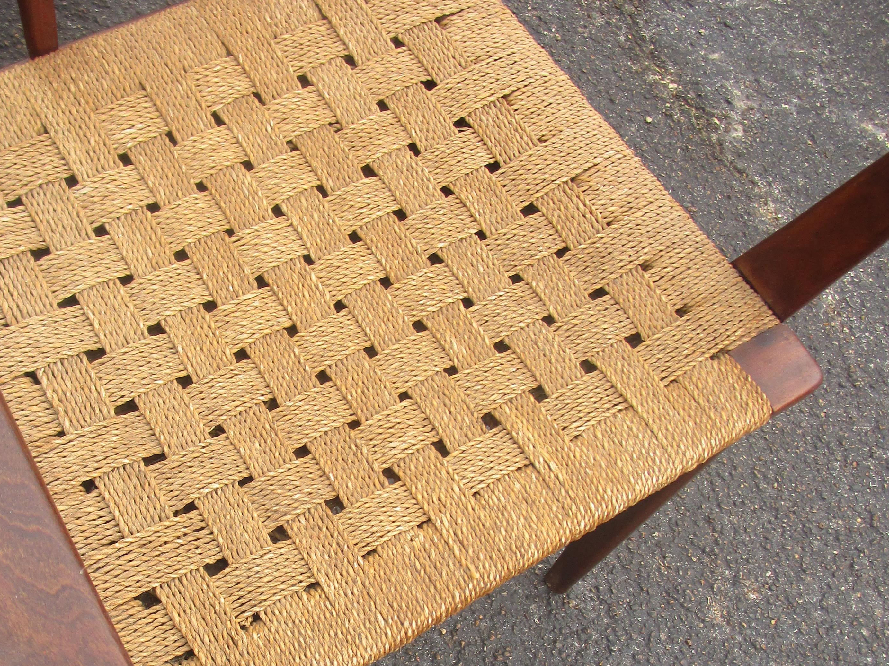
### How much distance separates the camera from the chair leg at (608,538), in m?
Roughly 1.265m.

